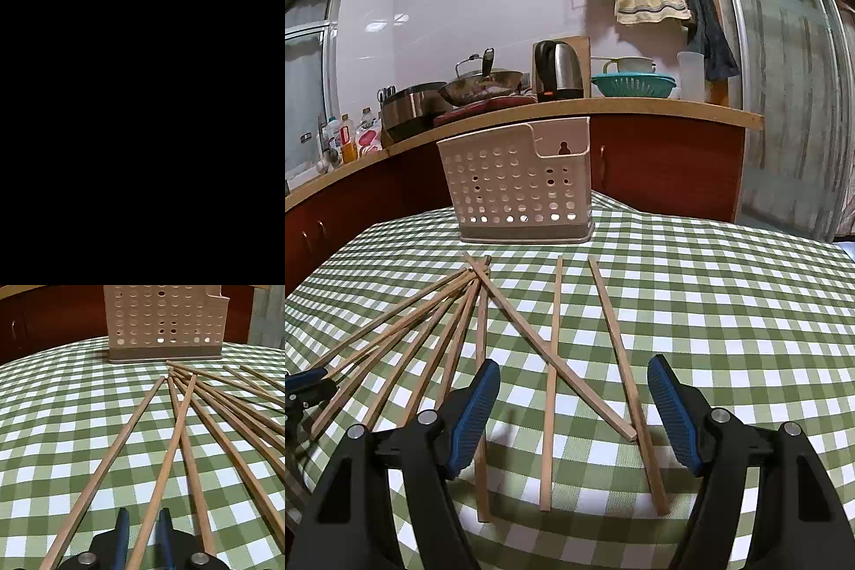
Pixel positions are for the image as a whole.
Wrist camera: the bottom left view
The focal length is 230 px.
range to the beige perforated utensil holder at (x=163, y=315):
11 in
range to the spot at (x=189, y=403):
9 in
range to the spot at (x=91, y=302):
23 in
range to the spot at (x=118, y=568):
3 in
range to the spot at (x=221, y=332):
13 in
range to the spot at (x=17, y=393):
11 in
